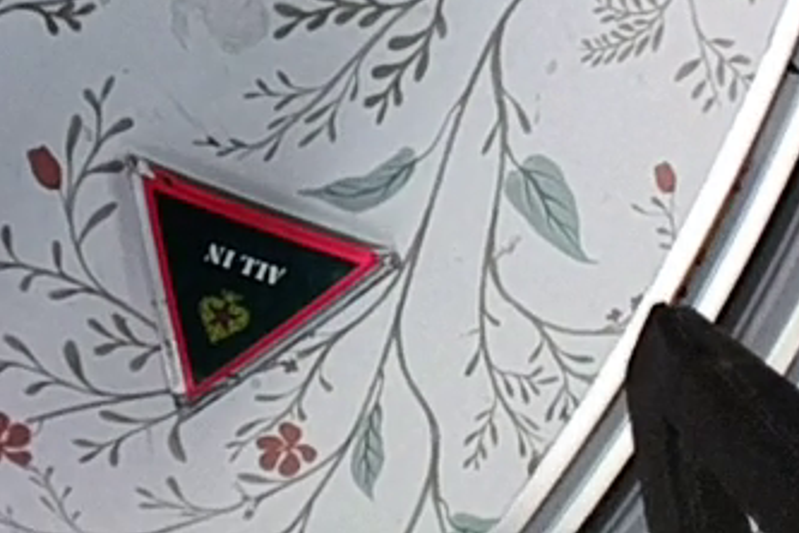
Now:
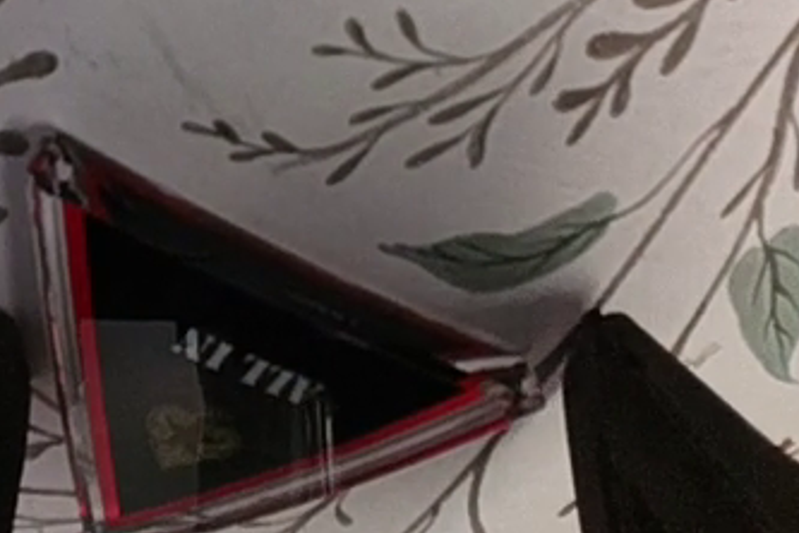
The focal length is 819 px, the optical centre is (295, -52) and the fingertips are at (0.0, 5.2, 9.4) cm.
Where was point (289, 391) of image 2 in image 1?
[267, 276]
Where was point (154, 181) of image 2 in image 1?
[185, 173]
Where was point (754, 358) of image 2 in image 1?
[551, 246]
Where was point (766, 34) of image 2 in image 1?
[470, 51]
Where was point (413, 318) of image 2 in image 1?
[326, 229]
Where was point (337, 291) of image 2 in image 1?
[282, 217]
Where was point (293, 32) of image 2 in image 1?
[234, 89]
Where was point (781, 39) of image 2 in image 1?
[480, 52]
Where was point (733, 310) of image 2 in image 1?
[518, 212]
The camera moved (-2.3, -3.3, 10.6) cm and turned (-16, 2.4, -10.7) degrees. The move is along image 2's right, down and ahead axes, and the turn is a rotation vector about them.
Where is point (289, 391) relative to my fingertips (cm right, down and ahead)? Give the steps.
Same point in image 1: (267, 276)
Lens distortion: noticeable, but triangulation still works here
Without the rotation = (267, 276) rotated by (16, -2.4, 10.7) degrees = (199, 20)
Disparity in y = 20 - 391 = -371 px
Pixels from centre = 20 - (-52) = 72 px
Depth = (focal length · move down - pixels from centre · move ahead) / disparity = (819 · (-3.3) - 72 · 10.6) / (-371) = (-2702.7 - 763.2) / (-371) = -3465.9 / (-371) = 9.3 cm
Right of the camera ≈ -0.1 cm
Down from the camera ≈ 5.6 cm
Offset = (right, down, depth) - fingertips = (-0.1, 5.6, 9.3) - (0.0, 5.2, 9.4) = (-0.1, 0.4, -0.1) cm
Between the fingers? yes
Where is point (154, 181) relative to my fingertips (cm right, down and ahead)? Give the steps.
Same point in image 1: (185, 173)
Lens distortion: small
Without the rotation = (185, 173) rotated by (16, -2.4, 10.7) degrees = (136, -86)
Disparity in y = -86 - 181 = -267 px
Pixels from centre = -86 - (-52) = -34 px
Depth = (focal length · move down - pixels from centre · move ahead) / disparity = (819 · (-3.3) - (-34) · 10.6) / (-267) = (-2702.7 - (-360.4)) / (-267) = -2342.3 / (-267) = 8.8 cm
Right of the camera = (x - centre x) · depth / focal length = (154 - 295) · 8.8 / 819 = -1.5 cm
Down from the camera = (y - centre y) · depth / focal length = (181 - (-52)) · 8.8 / 819 = 2.5 cm
Offset = (right, down, depth) - fingertips = (-1.5, 2.5, 8.8) - (0.0, 5.2, 9.4) = (-1.5, -2.7, -0.6) cm
Between the fingers? no
